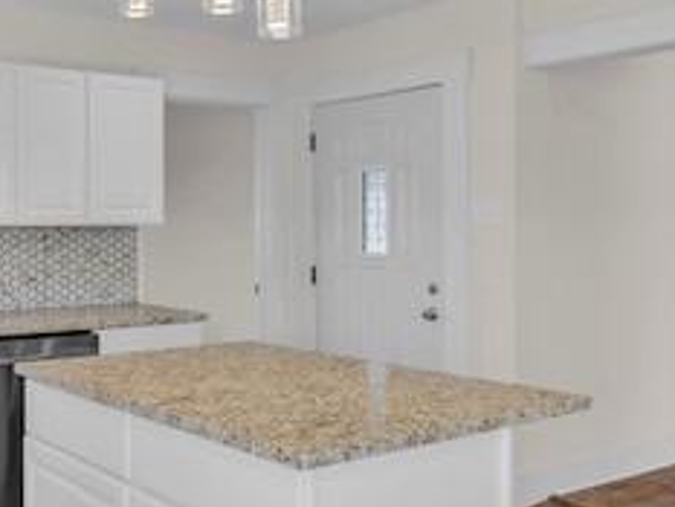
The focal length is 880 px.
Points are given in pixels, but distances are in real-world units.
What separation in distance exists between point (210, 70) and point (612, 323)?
244 cm

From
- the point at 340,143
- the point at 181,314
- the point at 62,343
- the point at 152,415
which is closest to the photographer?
the point at 152,415

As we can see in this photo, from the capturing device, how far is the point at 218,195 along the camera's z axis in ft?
17.6

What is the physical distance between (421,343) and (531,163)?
3.32ft

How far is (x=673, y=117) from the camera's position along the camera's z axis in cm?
530

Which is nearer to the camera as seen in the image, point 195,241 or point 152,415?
point 152,415

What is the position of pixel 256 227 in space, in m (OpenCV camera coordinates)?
(-0.49, -0.15, 5.08)

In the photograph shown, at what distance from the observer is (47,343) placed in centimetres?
351

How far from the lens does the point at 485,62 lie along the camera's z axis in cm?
431

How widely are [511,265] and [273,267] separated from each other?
143 cm

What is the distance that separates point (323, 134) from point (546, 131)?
1.26m

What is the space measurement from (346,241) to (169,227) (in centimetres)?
114

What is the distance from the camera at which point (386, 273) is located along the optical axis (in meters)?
4.77

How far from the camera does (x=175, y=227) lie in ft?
17.7

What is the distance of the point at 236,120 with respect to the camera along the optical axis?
531cm

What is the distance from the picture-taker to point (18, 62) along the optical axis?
4078 millimetres

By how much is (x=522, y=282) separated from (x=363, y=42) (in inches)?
60.6

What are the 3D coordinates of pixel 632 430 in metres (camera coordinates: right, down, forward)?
(1.45, 0.91, 5.03)

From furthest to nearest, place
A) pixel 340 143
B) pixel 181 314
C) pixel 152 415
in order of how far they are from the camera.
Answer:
1. pixel 340 143
2. pixel 181 314
3. pixel 152 415

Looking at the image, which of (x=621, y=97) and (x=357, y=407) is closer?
(x=357, y=407)

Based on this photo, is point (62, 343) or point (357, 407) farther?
point (62, 343)

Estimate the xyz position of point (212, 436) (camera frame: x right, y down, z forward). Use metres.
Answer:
(-0.26, 0.37, 1.77)

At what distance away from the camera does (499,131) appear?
424 centimetres
